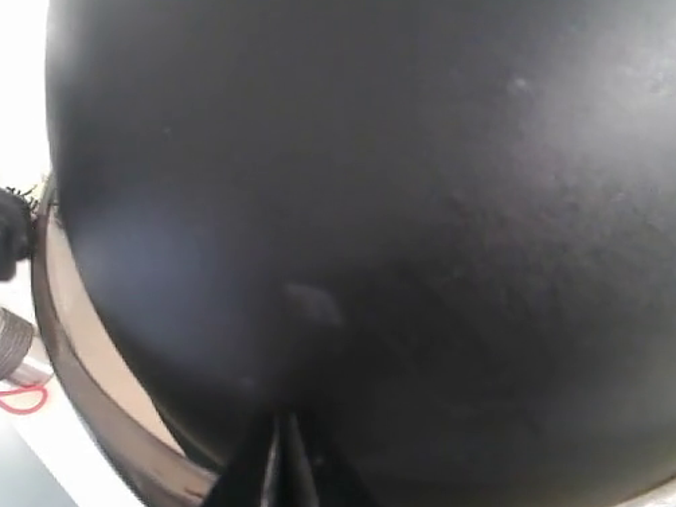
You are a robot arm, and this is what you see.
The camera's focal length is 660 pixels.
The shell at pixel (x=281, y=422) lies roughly 13mm from the fingertips.
